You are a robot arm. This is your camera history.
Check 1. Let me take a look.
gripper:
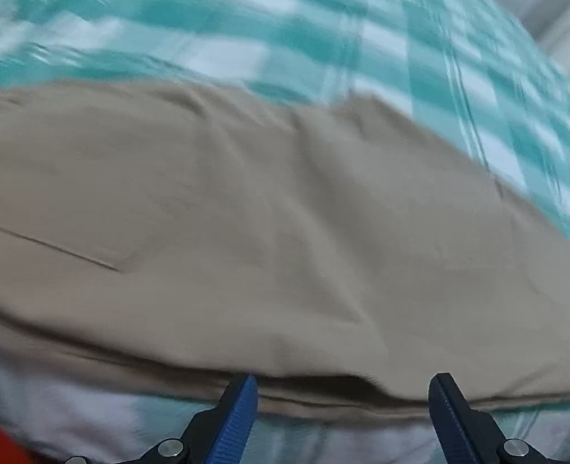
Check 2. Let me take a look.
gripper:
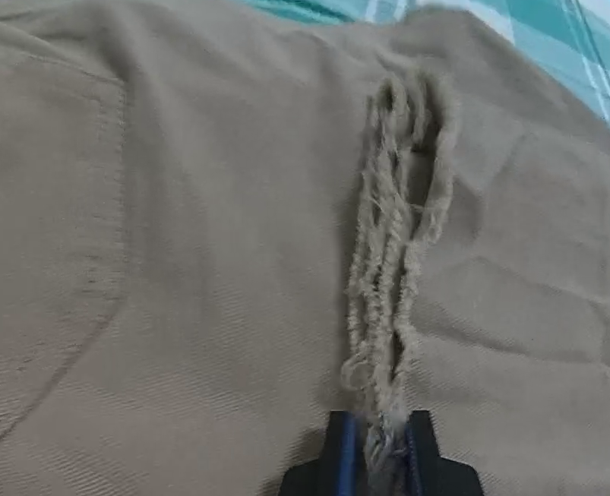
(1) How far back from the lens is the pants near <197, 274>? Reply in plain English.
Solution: 12.8 centimetres.
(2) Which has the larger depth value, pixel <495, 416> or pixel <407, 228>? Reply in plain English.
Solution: Pixel <407, 228>, it's more distant.
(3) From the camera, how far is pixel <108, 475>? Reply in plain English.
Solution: Roughly 9.7 centimetres.
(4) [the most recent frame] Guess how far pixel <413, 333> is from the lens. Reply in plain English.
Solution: Depth: 13.5 centimetres.
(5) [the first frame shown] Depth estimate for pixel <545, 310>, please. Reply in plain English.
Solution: Somewhere near 22.7 centimetres.
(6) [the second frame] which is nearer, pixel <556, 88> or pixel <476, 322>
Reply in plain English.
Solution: Pixel <476, 322> is closer to the camera.
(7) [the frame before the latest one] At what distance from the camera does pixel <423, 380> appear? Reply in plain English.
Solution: Looks like 15.7 centimetres.
